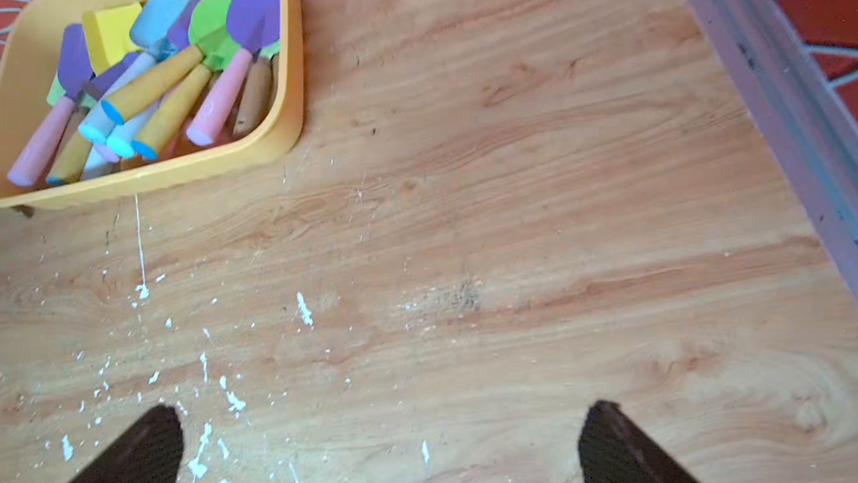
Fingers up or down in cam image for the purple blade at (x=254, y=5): up
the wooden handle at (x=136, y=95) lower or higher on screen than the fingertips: higher
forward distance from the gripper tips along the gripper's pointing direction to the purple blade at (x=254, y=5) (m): 0.424
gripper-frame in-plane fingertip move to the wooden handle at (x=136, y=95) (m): 0.226 to the left, then 0.028 down
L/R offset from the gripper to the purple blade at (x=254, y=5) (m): 0.138 to the left
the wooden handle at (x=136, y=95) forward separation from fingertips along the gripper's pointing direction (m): 0.323
